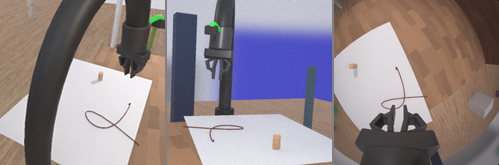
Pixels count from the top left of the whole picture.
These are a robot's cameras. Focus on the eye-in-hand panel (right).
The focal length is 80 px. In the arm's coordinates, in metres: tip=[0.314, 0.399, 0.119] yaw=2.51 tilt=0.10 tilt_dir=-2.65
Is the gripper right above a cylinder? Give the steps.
Cylinder: at (353, 66)
Spot straight below the gripper: (399, 85)
Error right in the image: about -0.189 m
Error up in the image: about 0.094 m
Image right, in the arm's axes = (cos(yaw), sin(yaw)) = (cos(2.51), sin(2.51)) = (-0.807, 0.590)
Image up, in the arm's axes = (-sin(yaw), cos(yaw)) = (-0.590, -0.807)
Move = error right * image right + error up * image up = -0.189 * (-0.807, 0.590) + 0.094 * (-0.590, -0.807) = (0.097, -0.187) m
Goal = tip + move = (0.314, 0.399) + (0.097, -0.187) = (0.411, 0.212) m
Distance to move = sqrt(0.097^2 + (-0.187)^2) = 0.211 m
Lined up (within 0.02 m)? 0.211 >= 0.02, so no
